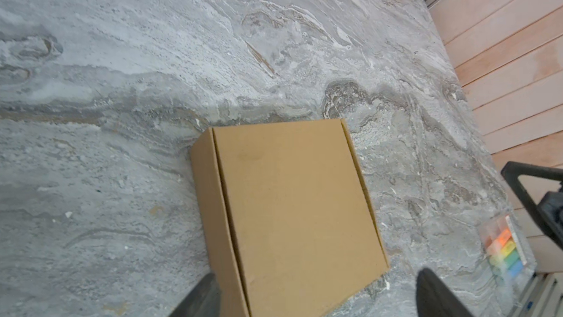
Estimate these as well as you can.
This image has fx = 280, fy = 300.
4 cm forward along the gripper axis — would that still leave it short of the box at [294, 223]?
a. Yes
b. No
a. Yes
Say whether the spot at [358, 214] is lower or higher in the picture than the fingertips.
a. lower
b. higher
b. higher
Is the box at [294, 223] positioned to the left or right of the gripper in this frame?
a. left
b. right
a. left
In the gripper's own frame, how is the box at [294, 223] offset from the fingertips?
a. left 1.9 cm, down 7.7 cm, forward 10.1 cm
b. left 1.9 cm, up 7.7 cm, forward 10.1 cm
a. left 1.9 cm, down 7.7 cm, forward 10.1 cm
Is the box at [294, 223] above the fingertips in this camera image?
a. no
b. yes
b. yes
